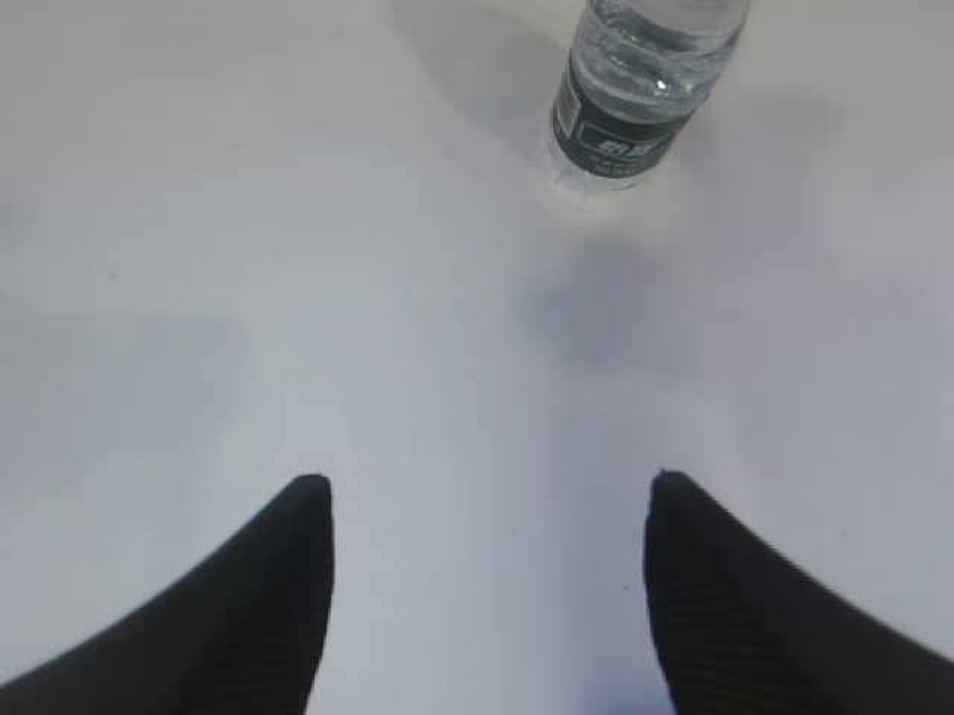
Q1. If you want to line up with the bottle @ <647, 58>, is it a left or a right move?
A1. Right, I think.

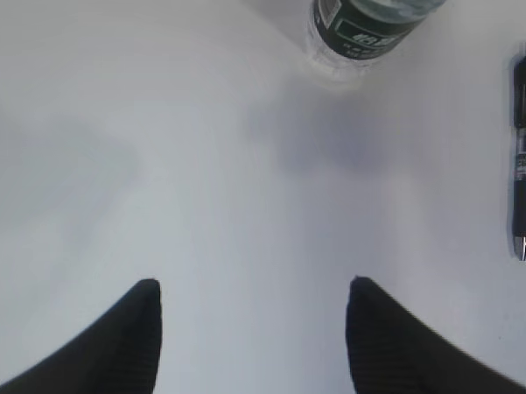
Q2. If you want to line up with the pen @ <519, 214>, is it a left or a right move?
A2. Right, I think.

